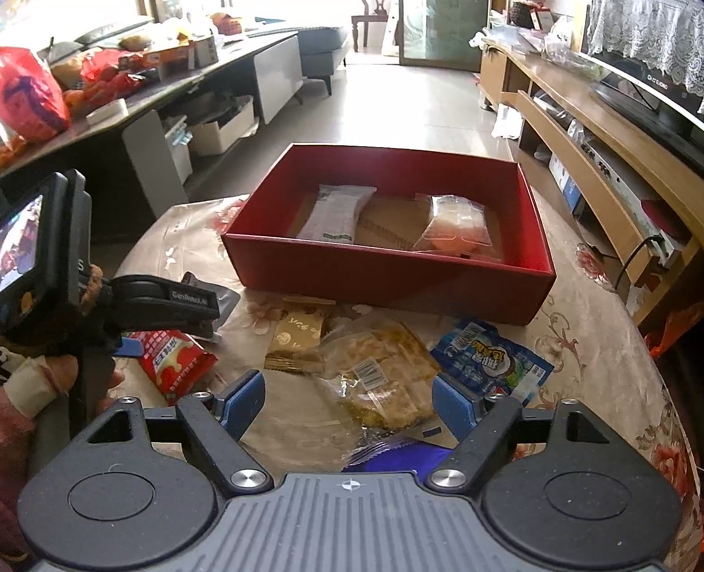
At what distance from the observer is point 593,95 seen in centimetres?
53.9

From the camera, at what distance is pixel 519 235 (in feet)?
1.03

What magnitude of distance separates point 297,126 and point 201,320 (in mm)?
1278

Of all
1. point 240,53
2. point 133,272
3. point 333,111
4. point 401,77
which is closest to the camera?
point 133,272

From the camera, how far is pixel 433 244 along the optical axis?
0.31 metres

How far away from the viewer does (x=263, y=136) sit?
1229mm

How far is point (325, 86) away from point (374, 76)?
1.268ft

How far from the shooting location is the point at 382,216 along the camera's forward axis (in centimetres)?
38.1

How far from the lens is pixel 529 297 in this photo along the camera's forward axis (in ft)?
0.81

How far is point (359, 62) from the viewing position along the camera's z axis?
7.323 ft

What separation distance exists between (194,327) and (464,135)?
1.29 m

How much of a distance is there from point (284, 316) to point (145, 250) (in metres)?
0.23

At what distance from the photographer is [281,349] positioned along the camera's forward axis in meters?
0.27

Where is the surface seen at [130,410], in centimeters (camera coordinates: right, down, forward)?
(-6.0, 3.3, 7.3)

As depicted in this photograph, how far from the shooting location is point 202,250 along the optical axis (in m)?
0.37

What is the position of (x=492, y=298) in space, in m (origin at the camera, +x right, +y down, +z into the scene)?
(0.114, 0.009, 0.258)

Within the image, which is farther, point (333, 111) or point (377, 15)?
point (377, 15)

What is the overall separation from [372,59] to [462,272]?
277.3cm

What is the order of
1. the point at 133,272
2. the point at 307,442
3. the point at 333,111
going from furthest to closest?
1. the point at 333,111
2. the point at 133,272
3. the point at 307,442

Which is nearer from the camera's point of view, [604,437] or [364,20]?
[604,437]

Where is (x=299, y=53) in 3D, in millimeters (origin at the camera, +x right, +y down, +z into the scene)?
(-252, -1138, 1357)

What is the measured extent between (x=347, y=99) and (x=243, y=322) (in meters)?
1.58

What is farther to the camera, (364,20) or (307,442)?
(364,20)
